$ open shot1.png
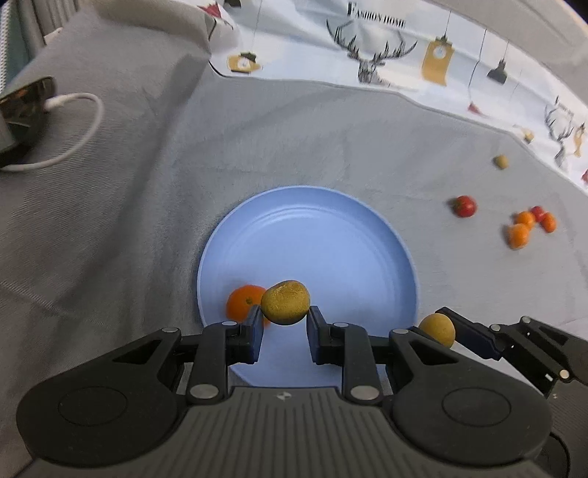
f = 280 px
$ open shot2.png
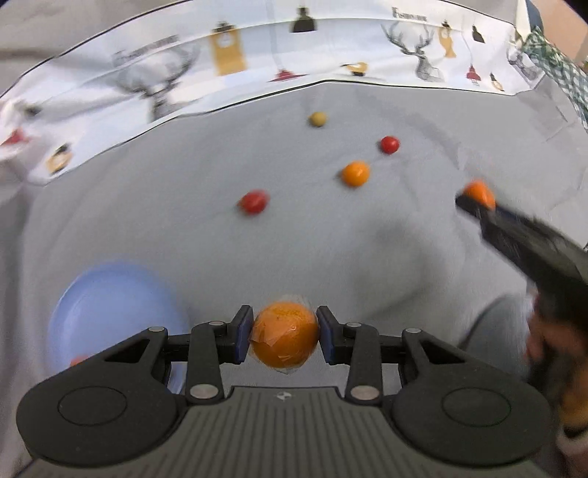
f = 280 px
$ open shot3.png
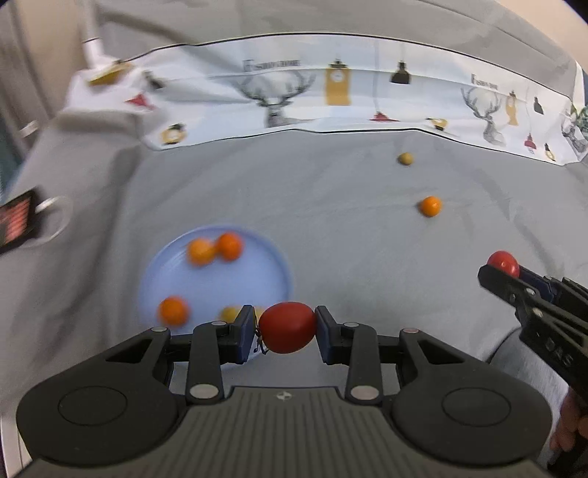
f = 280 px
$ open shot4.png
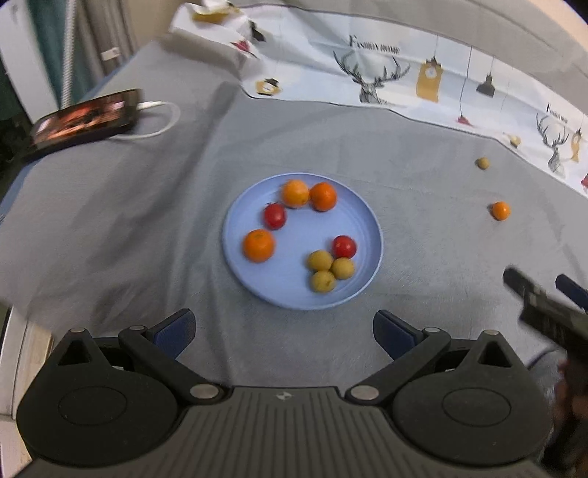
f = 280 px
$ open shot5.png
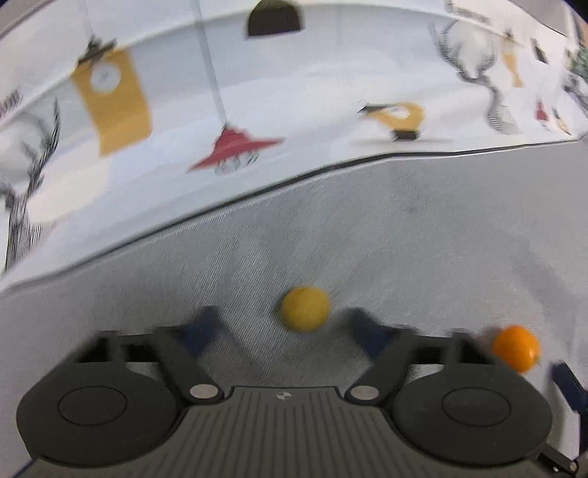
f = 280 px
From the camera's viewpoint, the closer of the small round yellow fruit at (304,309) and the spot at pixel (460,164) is the small round yellow fruit at (304,309).
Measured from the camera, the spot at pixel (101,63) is 0.159 metres away.
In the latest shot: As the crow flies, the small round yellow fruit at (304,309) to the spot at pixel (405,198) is 0.110 metres.
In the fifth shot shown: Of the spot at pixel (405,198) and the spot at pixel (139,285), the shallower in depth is the spot at pixel (139,285).
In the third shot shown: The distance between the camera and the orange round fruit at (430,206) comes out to 0.418 metres.
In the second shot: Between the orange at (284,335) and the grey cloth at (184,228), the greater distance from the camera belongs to the grey cloth.
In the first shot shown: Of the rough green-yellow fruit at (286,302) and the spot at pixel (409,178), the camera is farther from the spot at pixel (409,178).
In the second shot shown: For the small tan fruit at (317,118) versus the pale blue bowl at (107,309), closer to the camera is the pale blue bowl.
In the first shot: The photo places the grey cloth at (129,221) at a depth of 0.218 metres.
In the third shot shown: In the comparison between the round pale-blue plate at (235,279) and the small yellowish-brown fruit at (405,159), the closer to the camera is the round pale-blue plate.
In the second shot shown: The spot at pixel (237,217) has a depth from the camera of 0.337 metres.
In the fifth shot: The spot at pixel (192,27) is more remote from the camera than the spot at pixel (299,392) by 0.110 metres.
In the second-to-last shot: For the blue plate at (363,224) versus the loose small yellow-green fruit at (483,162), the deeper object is the loose small yellow-green fruit.
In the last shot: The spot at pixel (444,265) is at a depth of 0.165 metres.
